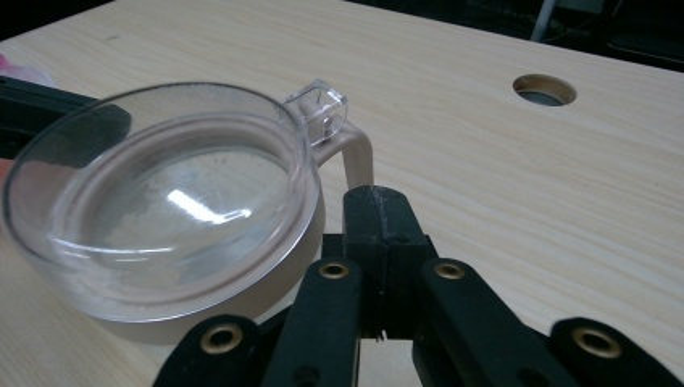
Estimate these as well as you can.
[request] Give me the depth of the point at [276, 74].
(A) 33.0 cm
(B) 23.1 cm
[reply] (A)
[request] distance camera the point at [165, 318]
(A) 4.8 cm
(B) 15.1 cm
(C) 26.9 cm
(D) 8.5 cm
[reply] (D)
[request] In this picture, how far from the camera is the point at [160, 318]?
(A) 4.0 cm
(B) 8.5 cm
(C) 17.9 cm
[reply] (B)
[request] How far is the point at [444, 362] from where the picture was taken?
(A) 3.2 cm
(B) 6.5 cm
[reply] (B)
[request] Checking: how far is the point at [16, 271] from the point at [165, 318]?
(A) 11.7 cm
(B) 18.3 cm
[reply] (B)
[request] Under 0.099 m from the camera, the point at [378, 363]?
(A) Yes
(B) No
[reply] (B)
